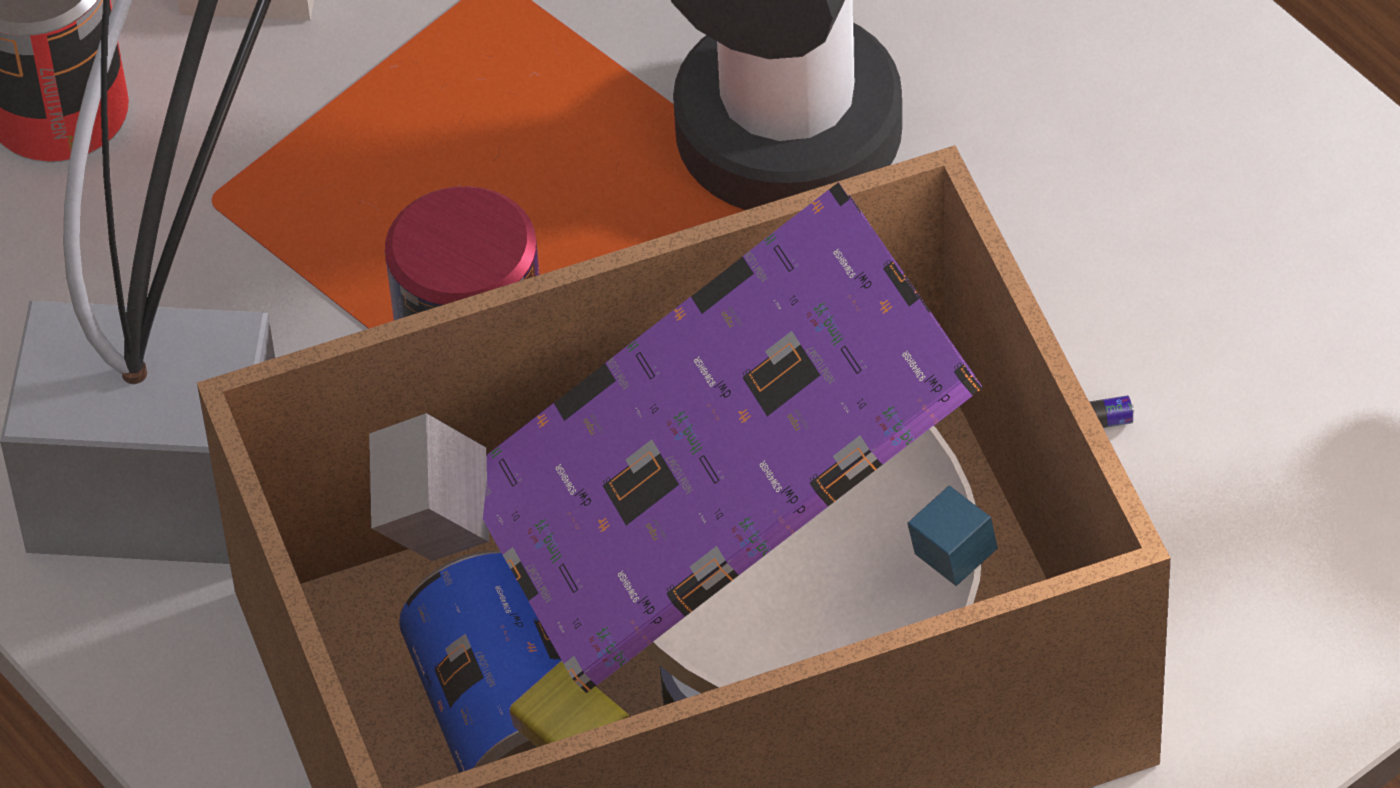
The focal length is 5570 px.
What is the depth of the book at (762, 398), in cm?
254.2
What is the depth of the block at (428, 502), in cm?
268.9
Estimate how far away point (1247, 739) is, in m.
2.65
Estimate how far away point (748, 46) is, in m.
2.76
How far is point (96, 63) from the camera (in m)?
2.65
